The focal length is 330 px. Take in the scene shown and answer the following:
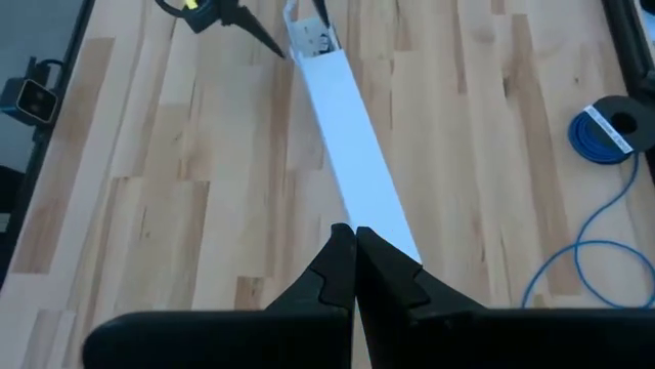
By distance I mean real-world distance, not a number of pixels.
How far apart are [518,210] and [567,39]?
0.25m

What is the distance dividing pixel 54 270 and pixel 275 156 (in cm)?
28.5

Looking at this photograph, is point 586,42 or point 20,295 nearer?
point 20,295

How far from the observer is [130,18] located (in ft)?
1.60

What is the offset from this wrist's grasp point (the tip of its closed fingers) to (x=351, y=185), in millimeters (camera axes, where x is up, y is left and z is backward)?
(19, -12, -199)

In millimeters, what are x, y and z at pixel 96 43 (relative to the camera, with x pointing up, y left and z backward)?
(207, 336, -477)

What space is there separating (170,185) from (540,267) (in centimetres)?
42.3

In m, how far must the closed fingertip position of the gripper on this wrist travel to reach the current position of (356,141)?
0.22

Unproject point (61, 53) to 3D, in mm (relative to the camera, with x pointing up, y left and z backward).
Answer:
(190, 384, -474)

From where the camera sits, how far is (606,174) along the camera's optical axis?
1.190 feet

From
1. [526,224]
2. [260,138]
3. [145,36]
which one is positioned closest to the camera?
[526,224]

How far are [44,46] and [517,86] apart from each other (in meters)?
0.66

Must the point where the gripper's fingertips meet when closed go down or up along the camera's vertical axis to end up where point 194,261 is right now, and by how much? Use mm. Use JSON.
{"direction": "down", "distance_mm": 66}

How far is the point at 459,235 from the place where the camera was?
0.35m

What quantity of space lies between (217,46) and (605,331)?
50.6 centimetres

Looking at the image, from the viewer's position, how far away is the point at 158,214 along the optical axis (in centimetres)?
38.7

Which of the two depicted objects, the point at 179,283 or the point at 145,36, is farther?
the point at 145,36

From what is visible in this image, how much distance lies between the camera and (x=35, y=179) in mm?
414

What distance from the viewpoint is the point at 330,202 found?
0.38 m

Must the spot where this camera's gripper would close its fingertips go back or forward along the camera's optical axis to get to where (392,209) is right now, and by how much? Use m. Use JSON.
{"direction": "forward", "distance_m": 0.188}

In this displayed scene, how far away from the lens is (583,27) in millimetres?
424

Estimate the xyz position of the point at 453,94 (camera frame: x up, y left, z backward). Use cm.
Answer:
(11.2, -15.7, -40.7)

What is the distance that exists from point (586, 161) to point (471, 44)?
19.8cm

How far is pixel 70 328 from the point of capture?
1.159ft

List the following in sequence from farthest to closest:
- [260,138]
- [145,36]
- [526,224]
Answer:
[145,36]
[260,138]
[526,224]

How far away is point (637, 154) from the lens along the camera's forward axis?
36.6 cm
